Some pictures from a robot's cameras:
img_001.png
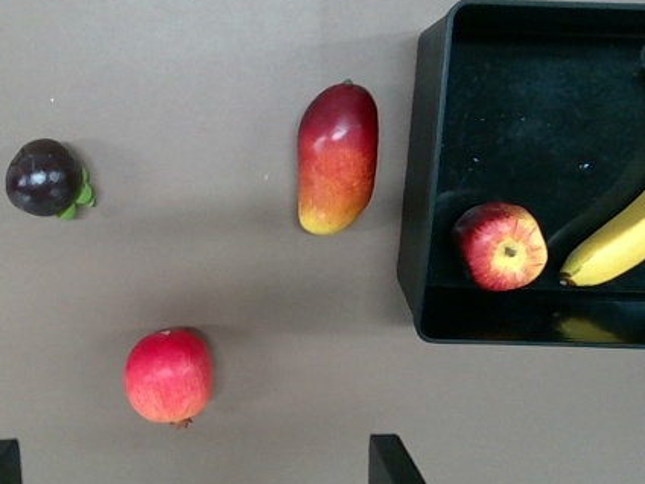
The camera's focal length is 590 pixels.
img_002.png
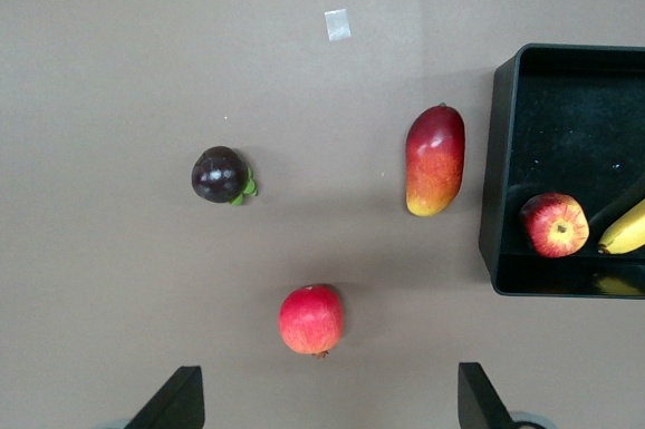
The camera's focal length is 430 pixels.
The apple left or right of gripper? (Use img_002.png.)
Right.

